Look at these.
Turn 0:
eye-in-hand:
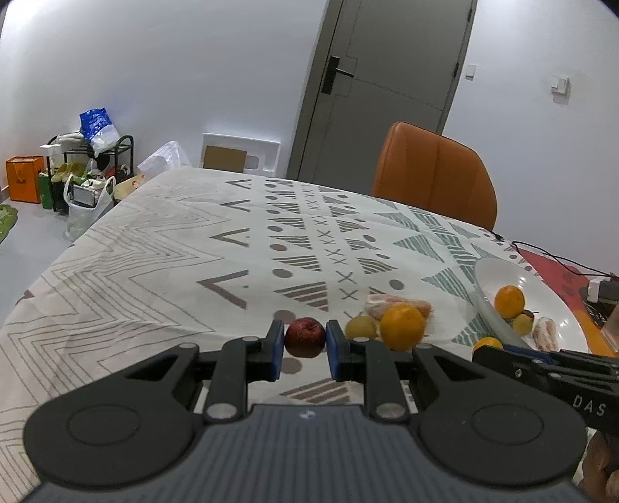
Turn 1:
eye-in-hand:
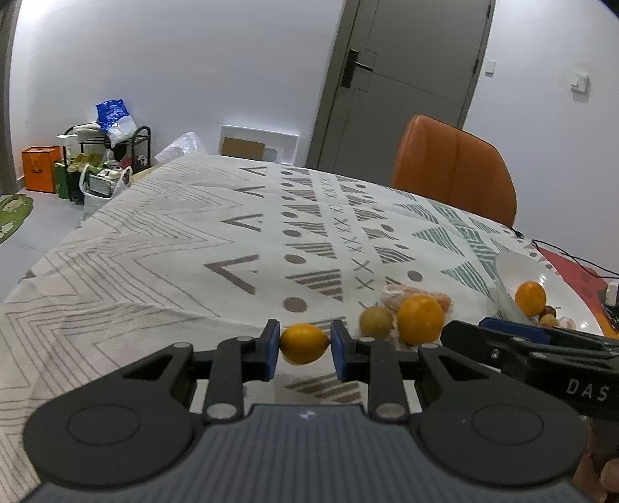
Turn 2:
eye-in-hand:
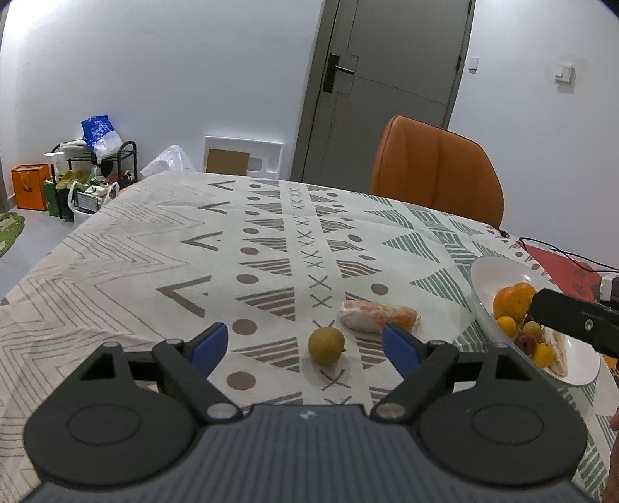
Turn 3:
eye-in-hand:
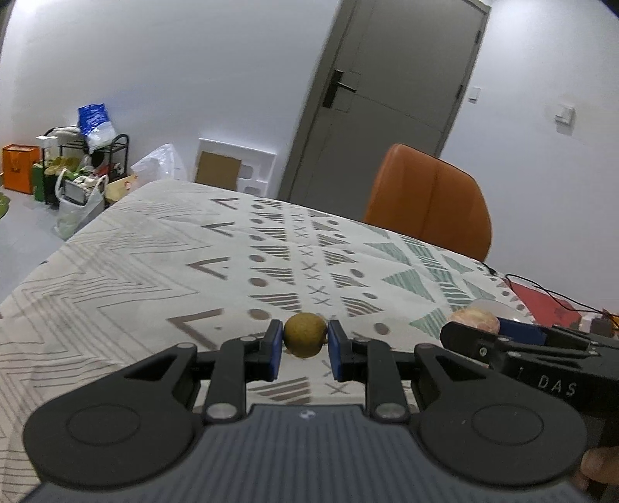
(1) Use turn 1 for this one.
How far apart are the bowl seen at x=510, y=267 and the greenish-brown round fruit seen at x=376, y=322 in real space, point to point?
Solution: It's about 23.5 centimetres.
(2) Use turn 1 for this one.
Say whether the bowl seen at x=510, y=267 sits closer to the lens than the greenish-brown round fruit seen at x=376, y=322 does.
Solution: no
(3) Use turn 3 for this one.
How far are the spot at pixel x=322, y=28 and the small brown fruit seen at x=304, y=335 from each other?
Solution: I'd say 167.7 centimetres.
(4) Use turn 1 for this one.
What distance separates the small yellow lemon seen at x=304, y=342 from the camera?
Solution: It's roughly 12.8 centimetres from the lens.
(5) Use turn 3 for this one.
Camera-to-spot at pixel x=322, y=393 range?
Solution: Around 20.2 centimetres.
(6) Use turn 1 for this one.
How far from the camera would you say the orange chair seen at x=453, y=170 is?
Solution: The orange chair seen at x=453, y=170 sits about 74.9 centimetres away.
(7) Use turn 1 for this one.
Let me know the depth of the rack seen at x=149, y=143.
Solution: 149.6 centimetres.
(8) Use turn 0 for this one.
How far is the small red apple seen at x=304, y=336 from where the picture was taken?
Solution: About 13.0 centimetres from the camera.
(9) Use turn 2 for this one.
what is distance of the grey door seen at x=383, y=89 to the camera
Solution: Its depth is about 140.8 centimetres.
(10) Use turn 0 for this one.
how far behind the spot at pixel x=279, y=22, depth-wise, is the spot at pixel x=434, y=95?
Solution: By about 27.1 centimetres.
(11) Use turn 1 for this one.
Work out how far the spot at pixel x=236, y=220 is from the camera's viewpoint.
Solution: It's about 29.5 centimetres away.
